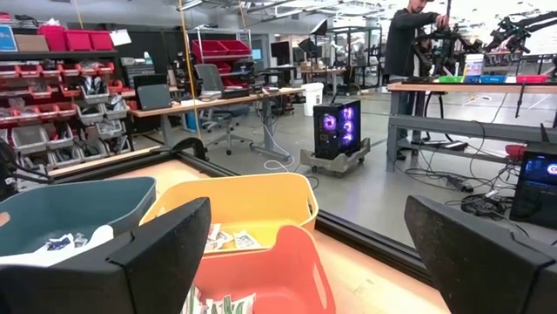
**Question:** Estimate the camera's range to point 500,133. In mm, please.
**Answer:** 1560

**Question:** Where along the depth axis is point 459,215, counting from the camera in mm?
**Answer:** 84

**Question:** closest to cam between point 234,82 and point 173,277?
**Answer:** point 173,277

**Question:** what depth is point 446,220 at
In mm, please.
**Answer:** 83

